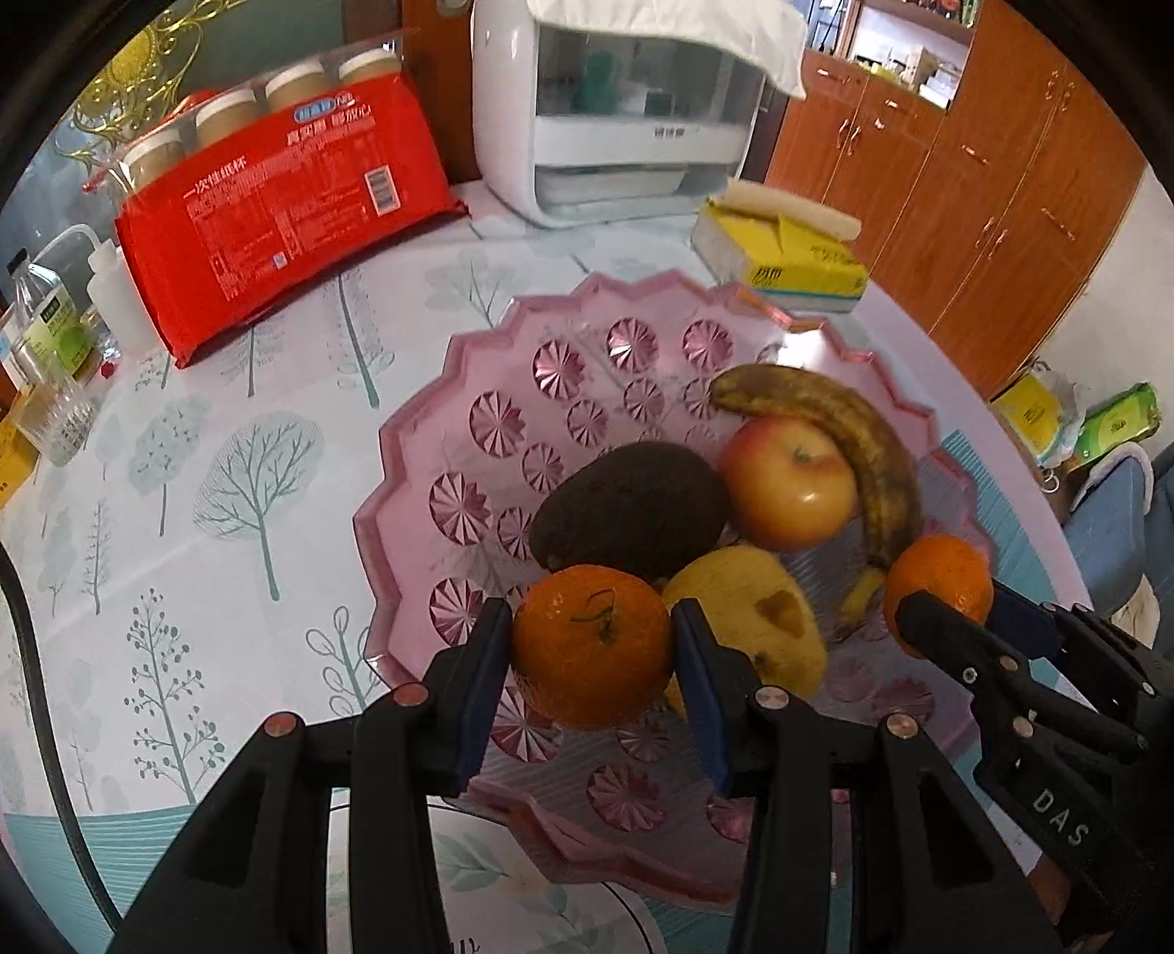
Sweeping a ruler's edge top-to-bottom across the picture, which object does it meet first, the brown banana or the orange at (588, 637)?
the brown banana

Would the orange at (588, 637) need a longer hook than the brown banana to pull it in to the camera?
no

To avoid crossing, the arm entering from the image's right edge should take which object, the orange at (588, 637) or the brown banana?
the brown banana

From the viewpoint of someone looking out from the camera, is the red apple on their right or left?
right

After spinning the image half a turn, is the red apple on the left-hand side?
yes

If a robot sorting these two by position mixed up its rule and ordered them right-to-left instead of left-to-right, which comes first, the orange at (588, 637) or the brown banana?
the brown banana

